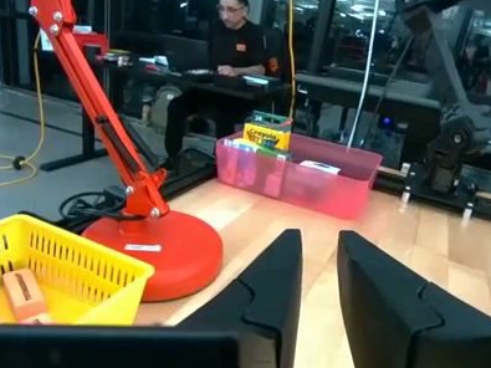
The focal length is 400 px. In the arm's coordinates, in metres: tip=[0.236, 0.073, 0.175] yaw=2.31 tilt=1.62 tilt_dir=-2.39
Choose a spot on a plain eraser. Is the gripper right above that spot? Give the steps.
Plain eraser: at (22, 291)
Spot straight below the gripper: below the picture
Offset right in the picture ~ -0.197 m
Offset up in the picture ~ 0.191 m
Picture right, in the arm's axes = (cos(yaw), sin(yaw)) = (cos(2.31), sin(2.31)) = (-0.674, 0.739)
Picture up, in the arm's axes = (-sin(yaw), cos(yaw)) = (-0.739, -0.674)
Move = offset right * picture right + offset up * picture up = -0.197 * (-0.674, 0.739) + 0.191 * (-0.739, -0.674) = (-0.008, -0.274) m
Target = tip + move = (0.236, 0.073) + (-0.008, -0.274) = (0.228, -0.201) m
Length of the move = sqrt((-0.008)**2 + (-0.274)**2) = 0.274 m
Lined up (within 0.02 m)? 0.274 >= 0.02, so no
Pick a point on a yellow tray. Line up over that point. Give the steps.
Yellow tray: at (92, 279)
Spot straight below the gripper: below the picture
Offset right in the picture ~ -0.145 m
Offset up in the picture ~ 0.204 m
Picture right, in the arm's axes = (cos(yaw), sin(yaw)) = (cos(2.31), sin(2.31)) = (-0.674, 0.739)
Picture up, in the arm's axes = (-sin(yaw), cos(yaw)) = (-0.739, -0.674)
Move = offset right * picture right + offset up * picture up = -0.145 * (-0.674, 0.739) + 0.204 * (-0.739, -0.674) = (-0.053, -0.245) m
Target = tip + move = (0.236, 0.073) + (-0.053, -0.245) = (0.183, -0.172) m
Length of the move = sqrt((-0.053)**2 + (-0.245)**2) = 0.251 m
Lined up to begin with (within 0.02 m)? 0.251 >= 0.02, so no
